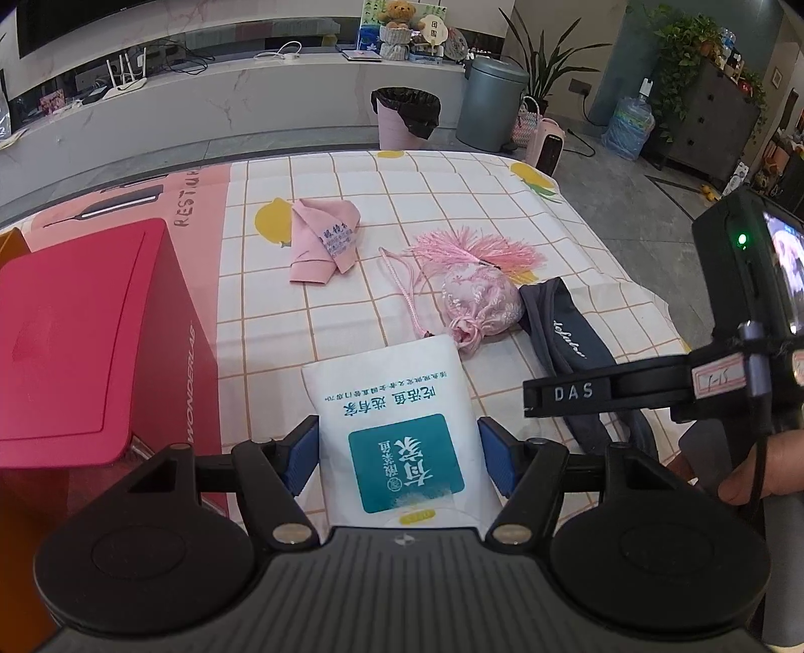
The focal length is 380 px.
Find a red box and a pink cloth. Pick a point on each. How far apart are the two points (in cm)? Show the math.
Red box: at (110, 368), depth ≈ 9.4 cm
Pink cloth: at (322, 225), depth ≈ 28.2 cm
Gap in the image plane ≈ 10.2 cm
Depth gap = 28.2 - 9.4 = 18.8 cm
Straight-line distance = sqrt(gap in the image plane^2 + depth gap^2) = sqrt(10.2^2 + 18.8^2) = 21.4 cm
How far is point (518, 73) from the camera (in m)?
1.19
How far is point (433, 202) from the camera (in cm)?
35.4
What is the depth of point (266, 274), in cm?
26.7
